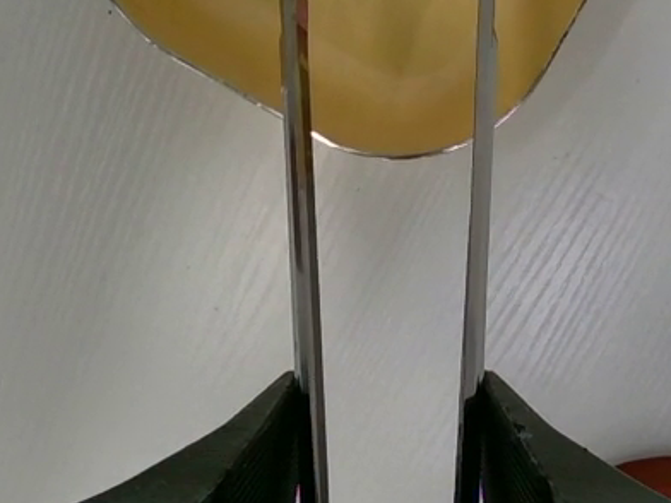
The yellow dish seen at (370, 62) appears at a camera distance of nine inches.
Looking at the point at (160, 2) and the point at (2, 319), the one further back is the point at (2, 319).
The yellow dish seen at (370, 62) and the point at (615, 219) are four inches apart.
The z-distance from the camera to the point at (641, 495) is three inches.
